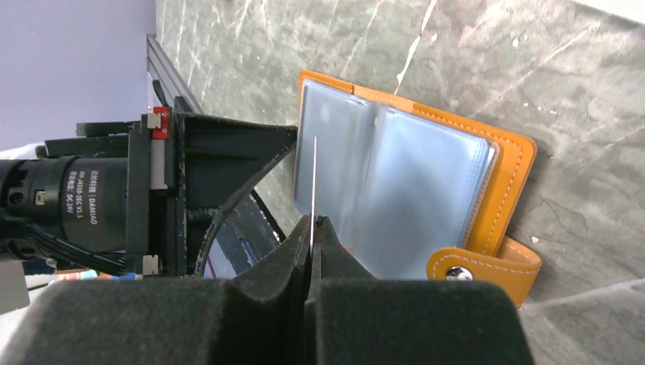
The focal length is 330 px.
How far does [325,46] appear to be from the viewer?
0.21 metres

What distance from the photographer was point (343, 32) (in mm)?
194

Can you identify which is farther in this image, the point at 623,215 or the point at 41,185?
the point at 41,185

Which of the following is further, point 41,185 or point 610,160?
point 41,185

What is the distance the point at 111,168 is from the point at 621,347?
0.24m

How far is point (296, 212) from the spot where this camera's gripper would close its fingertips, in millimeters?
123

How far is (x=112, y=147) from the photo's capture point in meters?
0.32

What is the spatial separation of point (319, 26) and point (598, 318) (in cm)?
20.3

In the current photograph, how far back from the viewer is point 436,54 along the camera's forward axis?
0.488 ft

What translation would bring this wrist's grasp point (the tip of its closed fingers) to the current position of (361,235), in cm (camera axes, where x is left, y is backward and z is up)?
(-2.5, -3.8, -1.2)

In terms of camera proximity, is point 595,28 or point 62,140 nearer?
point 595,28

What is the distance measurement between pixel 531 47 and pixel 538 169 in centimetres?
4.5

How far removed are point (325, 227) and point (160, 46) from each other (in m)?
0.54

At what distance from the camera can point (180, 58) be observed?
45.4cm

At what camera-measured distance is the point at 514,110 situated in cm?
12.7

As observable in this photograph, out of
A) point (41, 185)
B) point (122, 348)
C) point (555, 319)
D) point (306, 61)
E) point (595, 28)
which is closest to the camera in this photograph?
point (122, 348)

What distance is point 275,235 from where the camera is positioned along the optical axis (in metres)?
0.30

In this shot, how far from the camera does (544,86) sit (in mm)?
118

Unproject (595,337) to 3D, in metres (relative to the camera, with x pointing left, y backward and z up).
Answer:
(-0.096, -0.117, -0.056)

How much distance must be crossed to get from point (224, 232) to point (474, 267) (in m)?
0.33

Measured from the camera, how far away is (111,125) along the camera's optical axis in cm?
34.2

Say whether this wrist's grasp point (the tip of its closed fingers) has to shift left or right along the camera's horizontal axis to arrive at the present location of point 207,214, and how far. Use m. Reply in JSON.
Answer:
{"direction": "left", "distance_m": 0.066}

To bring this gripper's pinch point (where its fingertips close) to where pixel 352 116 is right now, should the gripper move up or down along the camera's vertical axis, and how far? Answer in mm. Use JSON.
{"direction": "up", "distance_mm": 54}

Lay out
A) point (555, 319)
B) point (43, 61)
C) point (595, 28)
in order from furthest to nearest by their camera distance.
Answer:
1. point (43, 61)
2. point (555, 319)
3. point (595, 28)

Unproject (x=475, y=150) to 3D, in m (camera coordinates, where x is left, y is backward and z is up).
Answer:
(-0.057, -0.127, 0.012)

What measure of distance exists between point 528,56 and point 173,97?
19.82 inches

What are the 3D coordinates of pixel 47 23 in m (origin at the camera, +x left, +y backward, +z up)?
(0.422, -0.490, 0.237)
